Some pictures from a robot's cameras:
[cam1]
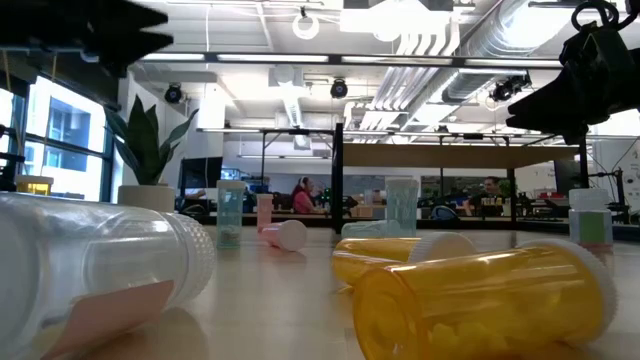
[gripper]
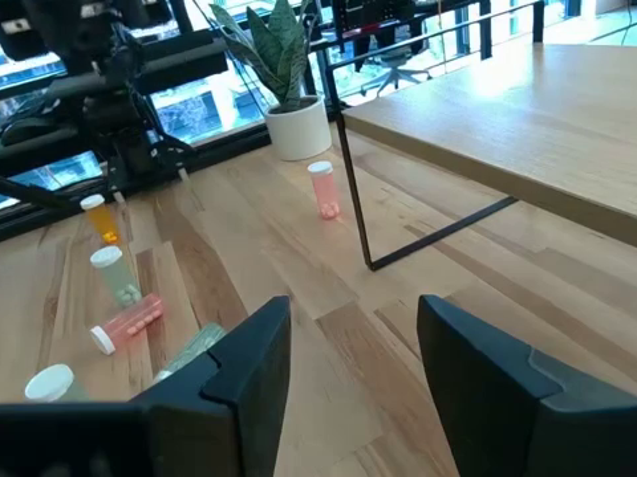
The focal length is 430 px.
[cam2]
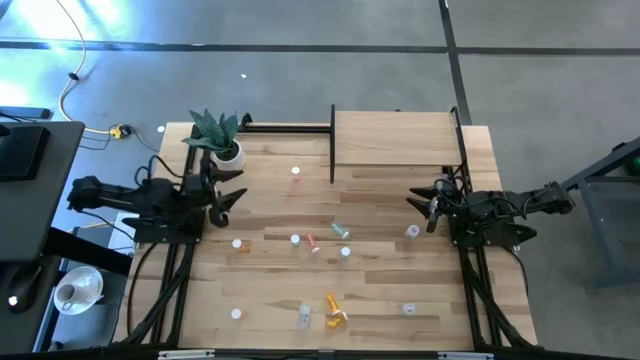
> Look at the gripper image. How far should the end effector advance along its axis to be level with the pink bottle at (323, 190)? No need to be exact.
about 38 centimetres
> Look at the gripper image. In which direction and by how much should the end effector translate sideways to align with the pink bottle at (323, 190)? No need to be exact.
left by 1 centimetre
